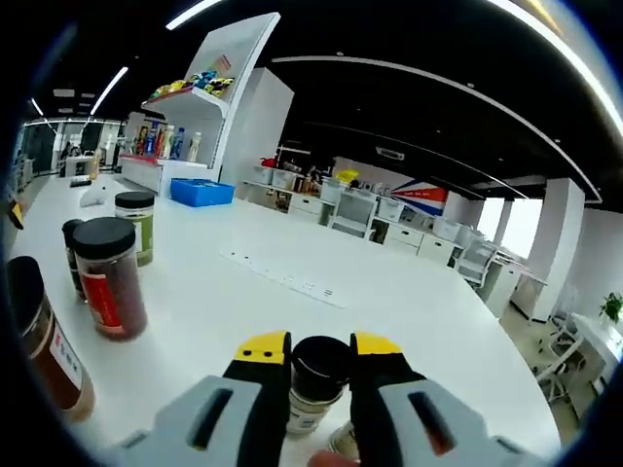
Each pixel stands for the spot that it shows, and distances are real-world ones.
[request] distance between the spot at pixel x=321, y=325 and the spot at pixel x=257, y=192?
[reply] 3264 millimetres
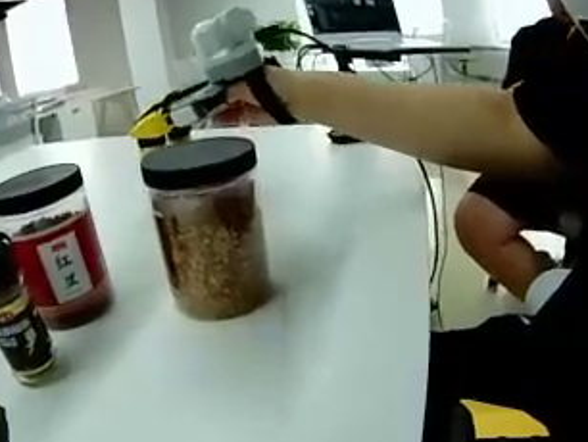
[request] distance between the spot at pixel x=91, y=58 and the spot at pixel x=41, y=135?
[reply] 1782 millimetres
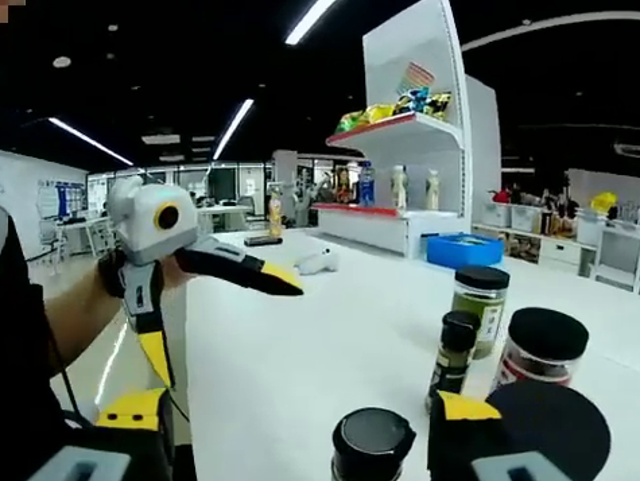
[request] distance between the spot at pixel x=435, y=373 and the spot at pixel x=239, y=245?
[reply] 1119 millimetres
